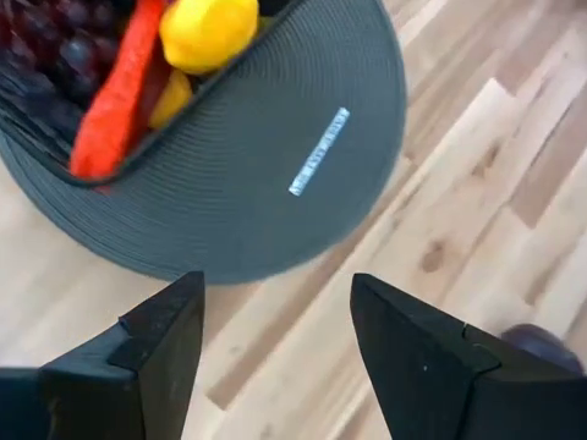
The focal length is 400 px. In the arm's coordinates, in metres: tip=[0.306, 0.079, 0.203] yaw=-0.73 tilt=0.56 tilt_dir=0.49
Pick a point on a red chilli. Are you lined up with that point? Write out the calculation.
Red chilli: at (120, 91)
Where the gripper would land: (206, 293)
Offset right in the image ≈ -0.062 m
Offset up in the image ≈ 0.115 m
Image right, in the arm's axes = (cos(yaw), sin(yaw)) = (cos(-0.73), sin(-0.73)) = (0.745, -0.667)
Image up, in the arm's axes = (-sin(yaw), cos(yaw)) = (0.667, 0.745)
Move = offset right × image right + offset up × image up = -0.062 × (0.745, -0.667) + 0.115 × (0.667, 0.745) = (0.031, 0.127) m
Goal = tip + move = (0.306, 0.079) + (0.031, 0.127) = (0.337, 0.206) m
Length of the move = √(0.031² + 0.127²) = 0.131 m
Lined up (within 0.02 m)? 0.131 ≥ 0.02, so no
